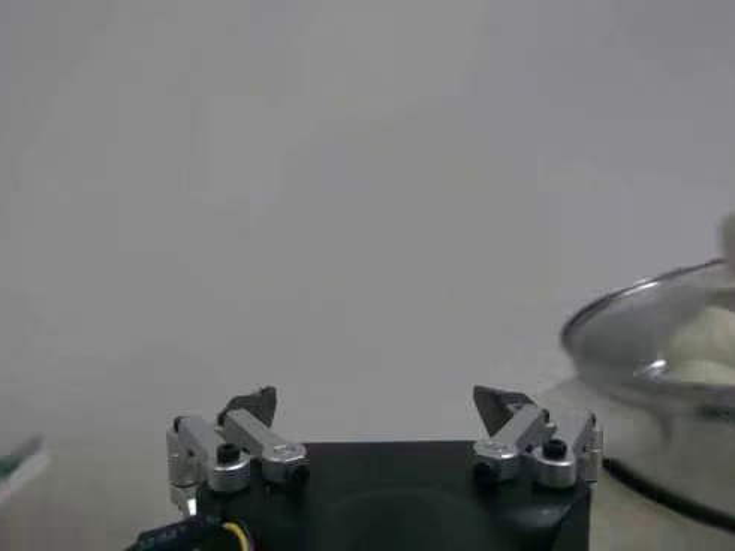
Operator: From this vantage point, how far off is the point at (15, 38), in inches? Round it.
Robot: about 22 in
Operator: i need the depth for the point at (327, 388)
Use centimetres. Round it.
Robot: about 62 cm
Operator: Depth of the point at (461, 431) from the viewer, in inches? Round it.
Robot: about 25 in
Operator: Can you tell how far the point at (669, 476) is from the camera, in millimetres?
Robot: about 250 mm
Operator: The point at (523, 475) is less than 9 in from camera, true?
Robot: yep
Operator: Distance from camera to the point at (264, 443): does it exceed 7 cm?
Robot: yep
